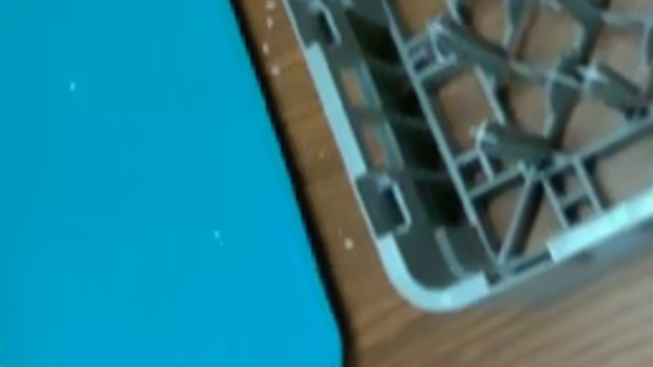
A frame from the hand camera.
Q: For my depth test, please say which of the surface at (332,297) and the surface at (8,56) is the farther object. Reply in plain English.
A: The surface at (8,56) is more distant.
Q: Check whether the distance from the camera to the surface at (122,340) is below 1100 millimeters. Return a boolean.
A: true
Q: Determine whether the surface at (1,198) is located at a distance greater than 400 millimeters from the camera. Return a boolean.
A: true
